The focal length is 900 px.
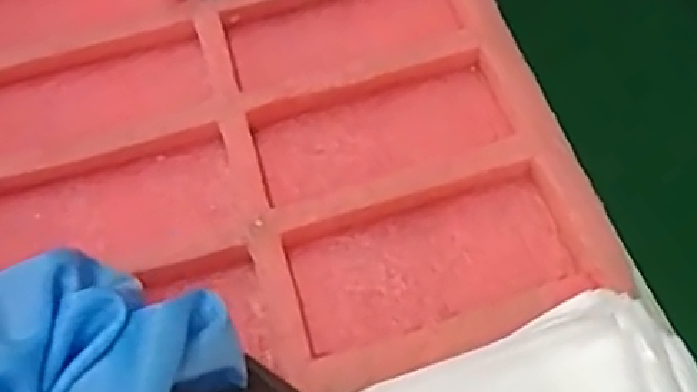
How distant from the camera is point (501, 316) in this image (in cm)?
41.6

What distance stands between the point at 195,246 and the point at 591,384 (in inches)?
8.06

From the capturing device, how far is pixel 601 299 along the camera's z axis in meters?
0.402

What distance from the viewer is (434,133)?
49.1cm

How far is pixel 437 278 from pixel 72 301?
0.190 m

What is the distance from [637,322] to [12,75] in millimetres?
383

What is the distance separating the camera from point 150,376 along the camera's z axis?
0.313m

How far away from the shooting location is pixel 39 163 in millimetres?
500

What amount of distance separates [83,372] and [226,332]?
5.7 cm

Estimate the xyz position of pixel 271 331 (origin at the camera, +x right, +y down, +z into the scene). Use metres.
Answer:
(-0.037, 0.065, 0.440)

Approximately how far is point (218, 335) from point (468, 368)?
116 mm

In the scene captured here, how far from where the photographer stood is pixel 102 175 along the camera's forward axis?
0.508 m

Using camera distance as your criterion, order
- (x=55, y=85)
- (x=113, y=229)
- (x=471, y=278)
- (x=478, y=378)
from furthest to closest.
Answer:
(x=55, y=85) > (x=113, y=229) > (x=471, y=278) > (x=478, y=378)

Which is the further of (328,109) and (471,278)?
(328,109)

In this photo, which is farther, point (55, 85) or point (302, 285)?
point (55, 85)

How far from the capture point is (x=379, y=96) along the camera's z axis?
51.6 cm

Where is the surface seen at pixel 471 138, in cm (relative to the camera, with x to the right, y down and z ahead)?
(6.7, -3.2, 48.3)

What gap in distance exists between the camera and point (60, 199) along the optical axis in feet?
1.654

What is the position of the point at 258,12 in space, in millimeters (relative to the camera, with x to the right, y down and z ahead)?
(-56, -115, 554)

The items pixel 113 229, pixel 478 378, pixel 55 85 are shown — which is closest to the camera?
pixel 478 378

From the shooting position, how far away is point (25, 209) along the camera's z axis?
0.501 meters

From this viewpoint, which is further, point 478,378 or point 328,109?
point 328,109
